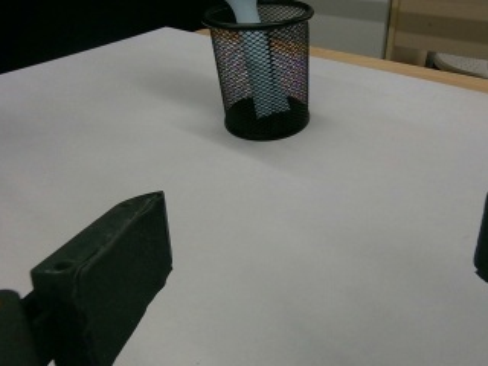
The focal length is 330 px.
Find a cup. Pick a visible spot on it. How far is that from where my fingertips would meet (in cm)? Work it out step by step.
Where the fingertips would meet: pixel (318, 202), depth ≈ 11.2 cm
Cup: pixel (264, 69), depth ≈ 25.8 cm
Ahead = object depth - fingertip depth = 25.8 - 11.2 = 14.6 cm
Right of the fingertips ≈ -3.0 cm
Down from the fingertips ≈ -9.5 cm
Total distance = √(ahead² + right² + down²) = √(14.6² + (-3.0)² + (-9.5)²) = 17.7 cm
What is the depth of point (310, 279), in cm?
18.2
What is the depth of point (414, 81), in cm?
38.4
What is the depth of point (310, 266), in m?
0.189
